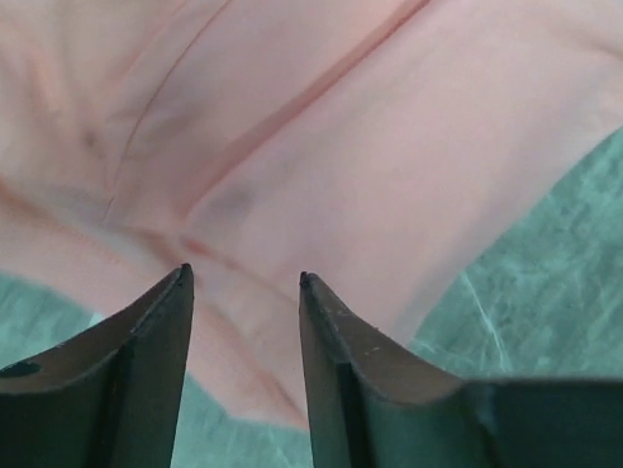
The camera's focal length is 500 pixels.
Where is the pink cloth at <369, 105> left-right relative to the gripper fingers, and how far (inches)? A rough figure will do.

right 2

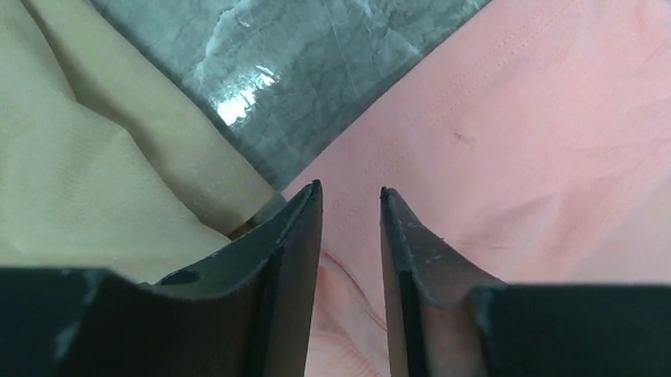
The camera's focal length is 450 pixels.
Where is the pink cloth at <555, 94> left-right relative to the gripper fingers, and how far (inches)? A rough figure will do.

right 4

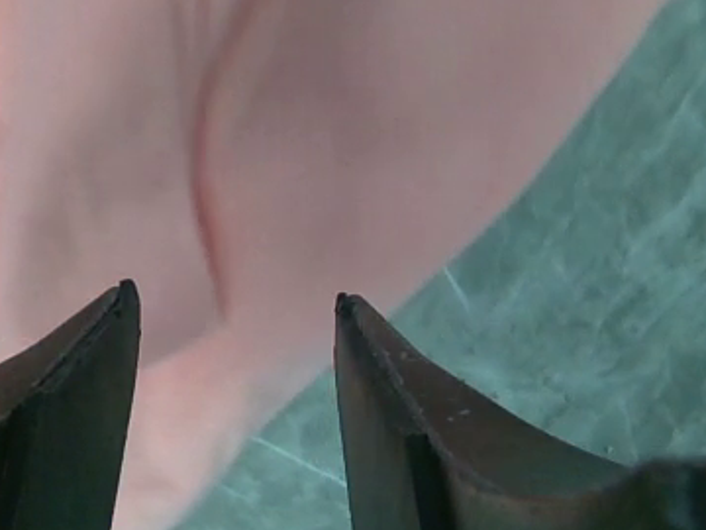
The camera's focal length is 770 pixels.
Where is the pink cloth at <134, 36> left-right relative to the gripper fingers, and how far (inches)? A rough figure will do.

left 1

